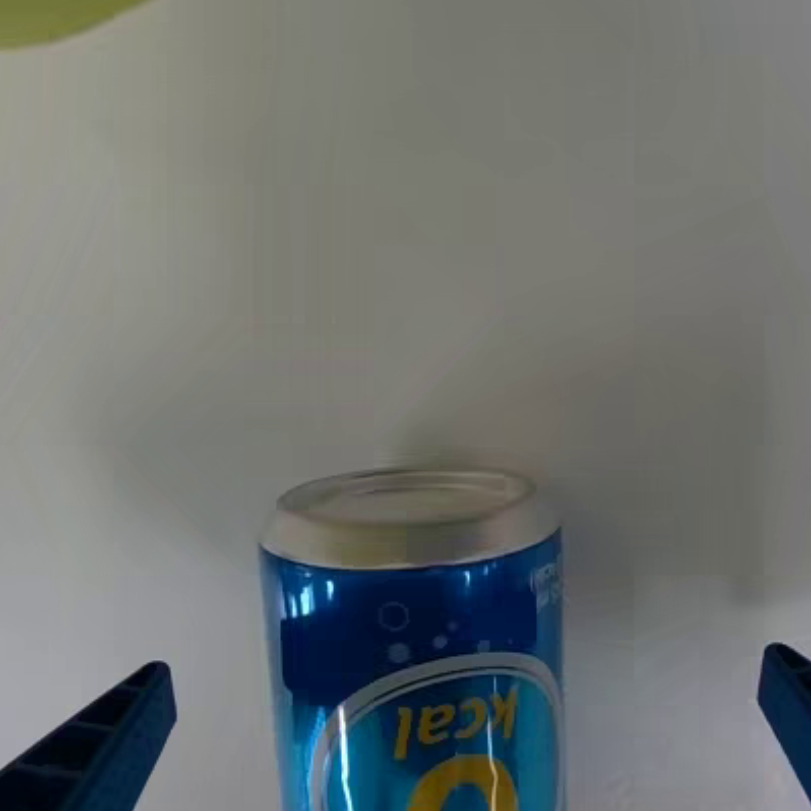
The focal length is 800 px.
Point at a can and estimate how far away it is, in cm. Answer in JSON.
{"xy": [415, 663], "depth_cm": 11.7}
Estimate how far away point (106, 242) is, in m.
0.170
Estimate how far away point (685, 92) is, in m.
0.144
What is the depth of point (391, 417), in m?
0.165
